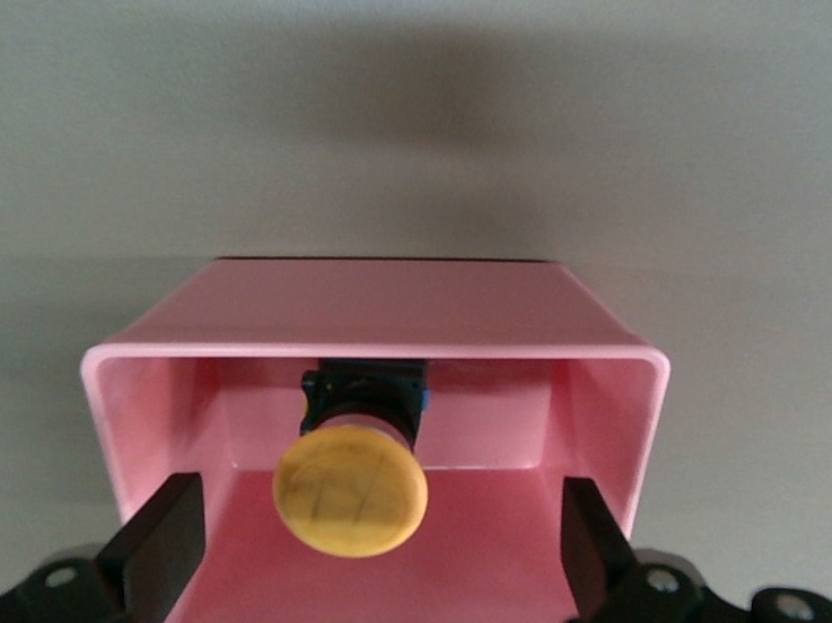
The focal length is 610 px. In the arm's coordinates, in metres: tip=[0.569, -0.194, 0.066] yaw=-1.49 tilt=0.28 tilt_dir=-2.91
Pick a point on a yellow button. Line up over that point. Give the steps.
Yellow button: at (349, 486)
Spot straight below the gripper: (388, 491)
Error right in the image ≈ -0.009 m
Error up in the image ≈ 0.014 m
Image right, in the arm's axes = (cos(yaw), sin(yaw)) = (cos(-1.49), sin(-1.49)) = (0.081, -0.997)
Image up, in the arm's axes = (-sin(yaw), cos(yaw)) = (0.997, 0.081)
Move = error right × image right + error up × image up = -0.009 × (0.081, -0.997) + 0.014 × (0.997, 0.081) = (0.013, 0.010) m
New position = tip + move = (0.569, -0.194) + (0.013, 0.010) = (0.582, -0.184) m
Distance to move = √(0.013² + 0.010²) = 0.016 m
Lined up before moving (within 0.02 m)? 0.016 < 0.02, so yes
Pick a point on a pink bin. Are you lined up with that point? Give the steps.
Pink bin: at (548, 392)
Spot straight below the gripper: (388, 491)
Error right in the image ≈ 0.060 m
Error up in the image ≈ -0.016 m (measured parallel to the ground, though from here the point appears above the landing spot)
Image right, in the arm's axes = (cos(yaw), sin(yaw)) = (cos(-1.49), sin(-1.49)) = (0.081, -0.997)
Image up, in the arm's axes = (-sin(yaw), cos(yaw)) = (0.997, 0.081)
Move = error right × image right + error up × image up = 0.060 × (0.081, -0.997) + (-0.016) × (0.997, 0.081) = (-0.011, -0.061) m
New position = tip + move = (0.569, -0.194) + (-0.011, -0.061) = (0.558, -0.255) m
Distance to move = √((-0.011)² + (-0.061)²) = 0.062 m
Lined up (within 0.02 m)? 0.062 ≥ 0.02, so no
